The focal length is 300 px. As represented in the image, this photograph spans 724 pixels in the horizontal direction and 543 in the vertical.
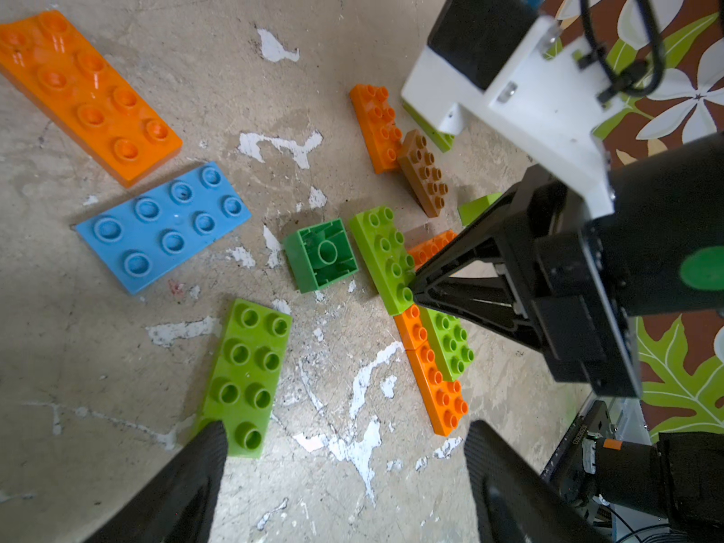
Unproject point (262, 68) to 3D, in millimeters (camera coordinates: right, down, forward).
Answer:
(-63, -120, 188)

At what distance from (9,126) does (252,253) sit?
0.334 feet

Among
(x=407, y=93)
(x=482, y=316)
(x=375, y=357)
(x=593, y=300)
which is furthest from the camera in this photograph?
(x=375, y=357)

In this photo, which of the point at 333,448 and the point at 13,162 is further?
the point at 333,448

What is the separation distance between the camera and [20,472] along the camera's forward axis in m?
0.099

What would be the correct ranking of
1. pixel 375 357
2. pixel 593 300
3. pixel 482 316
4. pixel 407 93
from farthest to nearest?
pixel 375 357, pixel 482 316, pixel 407 93, pixel 593 300

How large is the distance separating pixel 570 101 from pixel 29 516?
0.235 m

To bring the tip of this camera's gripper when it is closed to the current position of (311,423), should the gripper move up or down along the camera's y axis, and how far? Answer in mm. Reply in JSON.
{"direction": "down", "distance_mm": 30}

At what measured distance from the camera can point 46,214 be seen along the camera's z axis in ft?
0.370

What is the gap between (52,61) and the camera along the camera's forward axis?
11.4 cm

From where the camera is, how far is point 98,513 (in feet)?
0.358

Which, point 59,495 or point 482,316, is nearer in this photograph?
point 59,495

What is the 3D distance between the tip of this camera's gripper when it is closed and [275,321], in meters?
0.072

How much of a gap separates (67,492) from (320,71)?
0.251 metres

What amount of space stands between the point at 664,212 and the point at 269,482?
0.627ft

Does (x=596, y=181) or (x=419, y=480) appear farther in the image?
(x=419, y=480)

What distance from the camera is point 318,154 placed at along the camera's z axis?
204 millimetres

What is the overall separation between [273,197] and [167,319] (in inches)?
3.28

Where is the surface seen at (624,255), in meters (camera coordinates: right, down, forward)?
(0.093, -0.005, 0.112)

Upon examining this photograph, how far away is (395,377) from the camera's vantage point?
0.215m

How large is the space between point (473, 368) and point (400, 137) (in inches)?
7.74

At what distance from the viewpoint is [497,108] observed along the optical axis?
116mm

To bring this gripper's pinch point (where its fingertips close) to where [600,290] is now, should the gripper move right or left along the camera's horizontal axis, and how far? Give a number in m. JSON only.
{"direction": "right", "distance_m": 0.077}

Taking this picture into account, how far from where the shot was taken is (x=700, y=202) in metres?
0.099

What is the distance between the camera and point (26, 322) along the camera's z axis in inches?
4.13

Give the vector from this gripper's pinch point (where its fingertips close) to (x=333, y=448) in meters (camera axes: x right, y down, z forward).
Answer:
(-0.013, 0.046, 0.080)

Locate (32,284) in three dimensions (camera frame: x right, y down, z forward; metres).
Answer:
(-0.122, 0.005, 0.107)
